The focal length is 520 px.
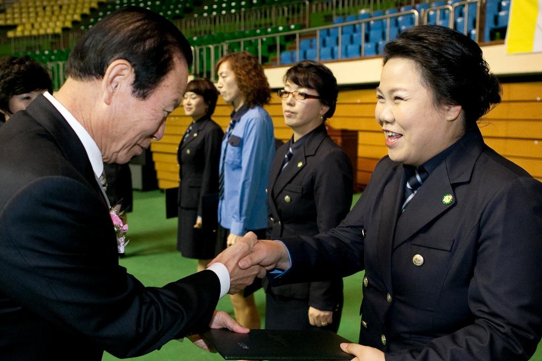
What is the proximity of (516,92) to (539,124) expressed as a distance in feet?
1.77

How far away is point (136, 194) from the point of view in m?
10.5

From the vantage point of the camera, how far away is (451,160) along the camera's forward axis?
54.1 inches

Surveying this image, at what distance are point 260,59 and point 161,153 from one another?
2914mm

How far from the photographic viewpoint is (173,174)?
10.8 metres

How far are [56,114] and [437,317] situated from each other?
3.38ft

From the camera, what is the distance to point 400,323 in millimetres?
1381

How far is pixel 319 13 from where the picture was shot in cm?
1260

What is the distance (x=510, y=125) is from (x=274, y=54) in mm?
5907

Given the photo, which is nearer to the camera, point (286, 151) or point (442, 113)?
point (442, 113)

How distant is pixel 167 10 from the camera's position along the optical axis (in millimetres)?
17988

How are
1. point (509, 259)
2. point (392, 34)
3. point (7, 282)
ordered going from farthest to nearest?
point (392, 34) → point (509, 259) → point (7, 282)

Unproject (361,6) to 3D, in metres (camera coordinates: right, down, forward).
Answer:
(2.04, -3.92, 11.90)

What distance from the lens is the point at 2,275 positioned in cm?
94

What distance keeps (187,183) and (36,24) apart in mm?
19981

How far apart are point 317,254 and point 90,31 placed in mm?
980

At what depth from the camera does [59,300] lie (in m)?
0.97

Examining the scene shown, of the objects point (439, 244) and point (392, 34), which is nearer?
point (439, 244)

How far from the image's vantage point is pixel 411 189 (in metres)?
1.49

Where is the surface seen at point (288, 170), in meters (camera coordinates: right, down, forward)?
(0.08, -0.05, 2.45)

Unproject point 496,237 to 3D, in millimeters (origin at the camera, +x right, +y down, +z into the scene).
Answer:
(513, 132, 1193)

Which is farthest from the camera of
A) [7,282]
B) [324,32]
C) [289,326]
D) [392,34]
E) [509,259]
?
[324,32]

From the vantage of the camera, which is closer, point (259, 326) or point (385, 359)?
point (385, 359)
